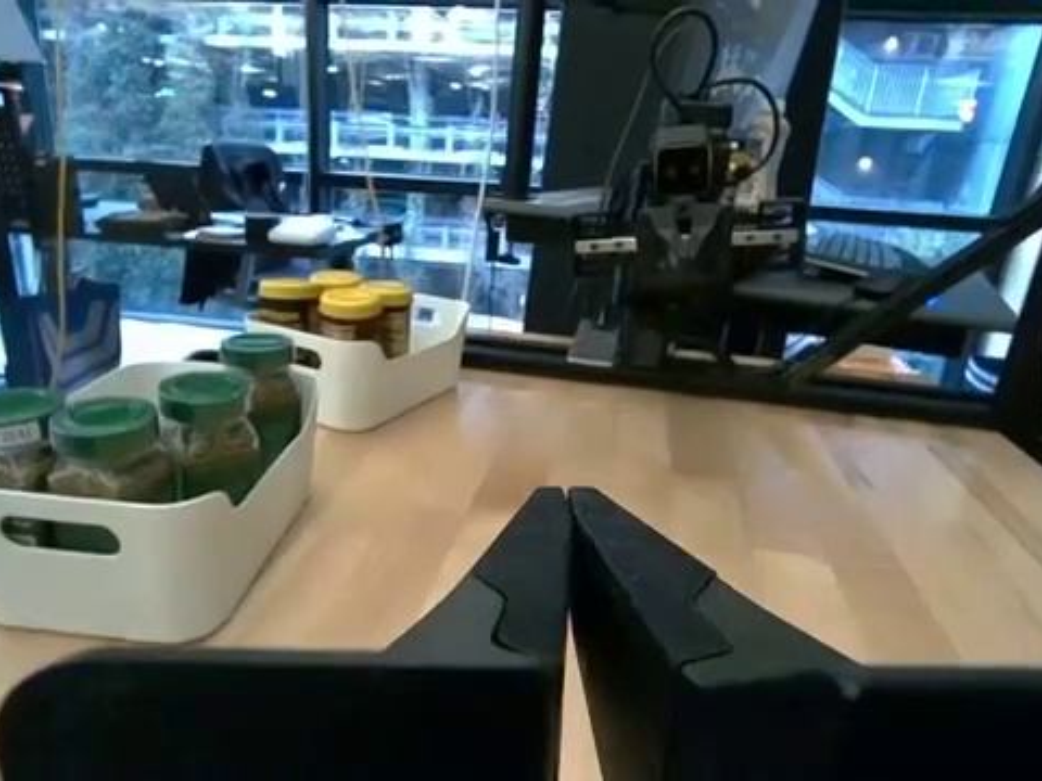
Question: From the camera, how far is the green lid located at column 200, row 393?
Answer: The green lid located at column 200, row 393 appears at a camera distance of 35.4 centimetres.

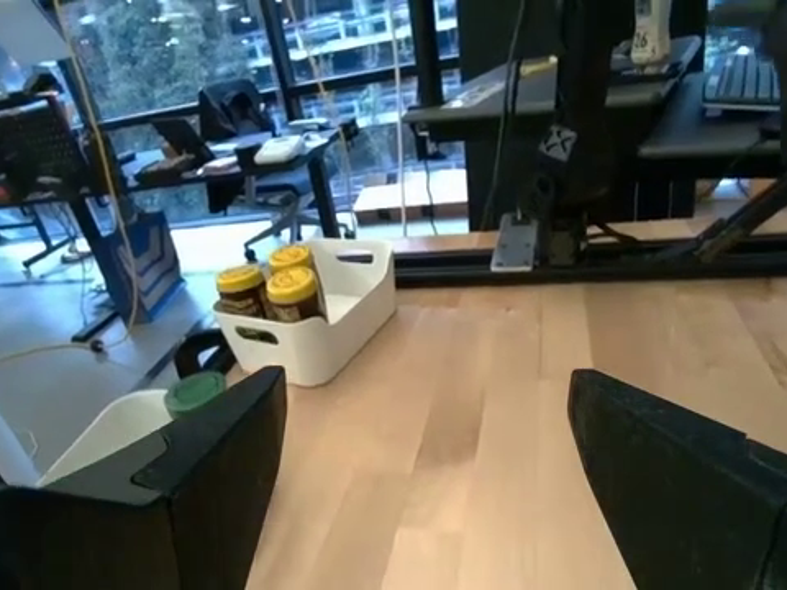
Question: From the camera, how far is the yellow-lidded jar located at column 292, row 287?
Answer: The yellow-lidded jar located at column 292, row 287 appears at a camera distance of 50.5 centimetres.

